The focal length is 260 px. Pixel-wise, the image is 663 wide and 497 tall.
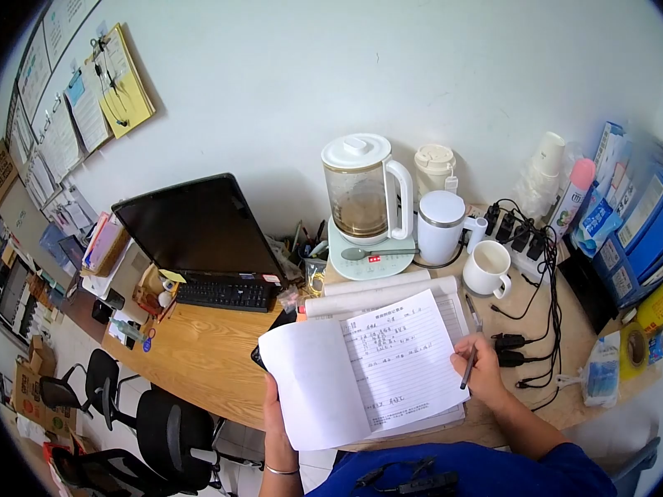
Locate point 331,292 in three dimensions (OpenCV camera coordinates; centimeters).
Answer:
(-0.1, 8.5, 49.1)

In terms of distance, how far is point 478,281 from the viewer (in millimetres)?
411

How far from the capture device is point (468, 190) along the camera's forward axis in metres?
0.543

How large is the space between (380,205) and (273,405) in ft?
1.404

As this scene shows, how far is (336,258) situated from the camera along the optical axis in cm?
54.0

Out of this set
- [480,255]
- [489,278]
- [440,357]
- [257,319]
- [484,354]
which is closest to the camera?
[484,354]

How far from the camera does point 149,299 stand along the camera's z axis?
81.0 cm

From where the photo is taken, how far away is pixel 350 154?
1.401 ft

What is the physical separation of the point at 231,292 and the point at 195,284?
0.177m

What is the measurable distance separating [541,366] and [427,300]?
0.906ft

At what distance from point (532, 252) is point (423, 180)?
0.290m

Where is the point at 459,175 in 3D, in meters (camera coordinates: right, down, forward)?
(0.299, -0.173, 0.526)

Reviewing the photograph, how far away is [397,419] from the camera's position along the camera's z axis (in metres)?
0.322

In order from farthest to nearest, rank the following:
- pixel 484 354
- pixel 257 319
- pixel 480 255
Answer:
pixel 257 319
pixel 480 255
pixel 484 354

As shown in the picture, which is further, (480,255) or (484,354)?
(480,255)

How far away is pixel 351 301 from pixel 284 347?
6.14 inches

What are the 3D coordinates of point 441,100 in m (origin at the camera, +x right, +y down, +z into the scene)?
(0.212, -0.292, 0.405)

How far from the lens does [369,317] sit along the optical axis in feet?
1.425

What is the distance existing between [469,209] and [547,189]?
209mm

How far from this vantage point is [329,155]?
0.439 meters

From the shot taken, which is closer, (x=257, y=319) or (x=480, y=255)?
(x=480, y=255)

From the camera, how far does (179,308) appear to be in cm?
81.6

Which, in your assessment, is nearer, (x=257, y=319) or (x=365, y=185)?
(x=365, y=185)
